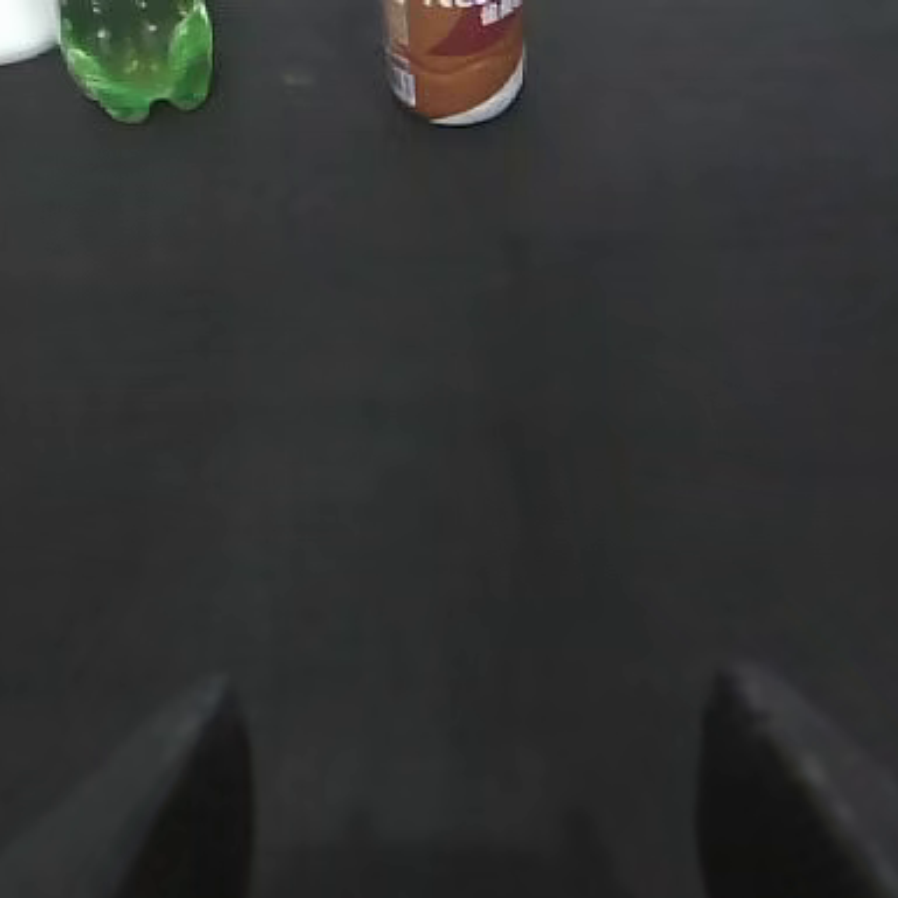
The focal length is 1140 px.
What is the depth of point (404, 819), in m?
0.29
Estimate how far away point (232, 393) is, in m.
0.37
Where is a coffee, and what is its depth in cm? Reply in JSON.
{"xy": [455, 54], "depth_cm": 41.0}
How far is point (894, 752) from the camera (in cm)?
28.9
